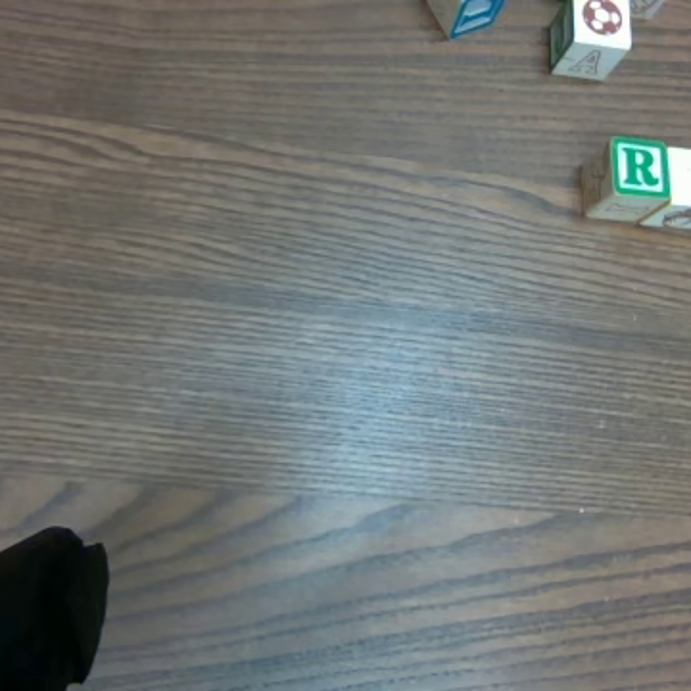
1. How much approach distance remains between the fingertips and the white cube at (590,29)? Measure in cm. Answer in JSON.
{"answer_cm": 27.2}
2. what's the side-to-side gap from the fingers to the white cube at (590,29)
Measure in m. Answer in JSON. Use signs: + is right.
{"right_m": 0.099}
